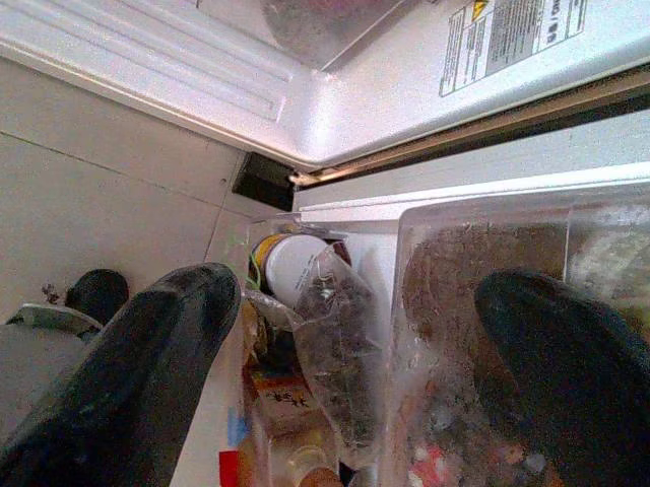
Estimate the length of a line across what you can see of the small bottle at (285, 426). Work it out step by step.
Actual size ≈ 6.8 cm
Endpoints: (251, 431), (327, 422)
Size in the image = √((327 - 251)² + (431 - 422)²) = 77 px
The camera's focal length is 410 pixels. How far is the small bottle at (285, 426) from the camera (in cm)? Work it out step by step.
Depth = focal length · actual size / size in the image = 410 · 6.8 / 77 = 36.2 cm
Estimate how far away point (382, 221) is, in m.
0.329
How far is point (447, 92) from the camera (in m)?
0.259
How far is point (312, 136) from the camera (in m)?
0.460
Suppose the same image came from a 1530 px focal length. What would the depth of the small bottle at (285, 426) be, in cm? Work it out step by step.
Depth = focal length · actual size / size in the image = 1530 · 6.8 / 77 = 135.1 cm
